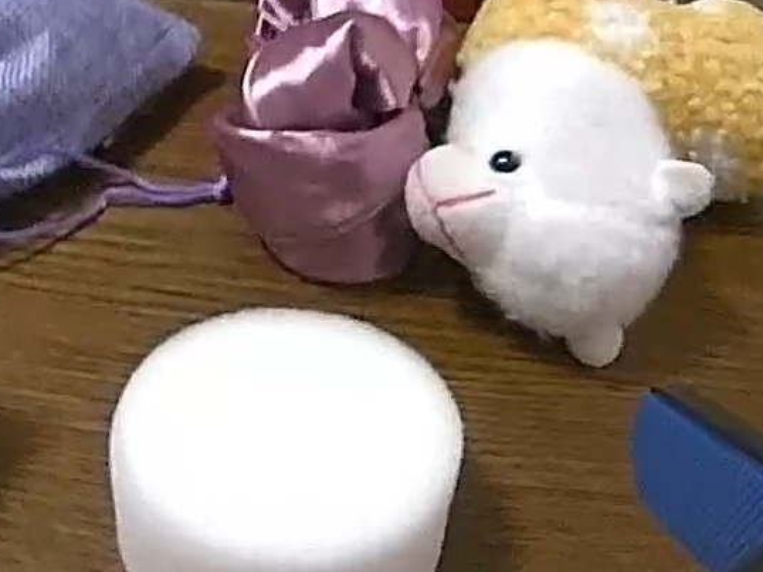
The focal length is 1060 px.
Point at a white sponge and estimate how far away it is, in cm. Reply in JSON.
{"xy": [287, 486], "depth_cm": 16.0}
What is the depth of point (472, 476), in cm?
20.5
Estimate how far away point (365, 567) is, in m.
0.152
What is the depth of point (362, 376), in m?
0.180
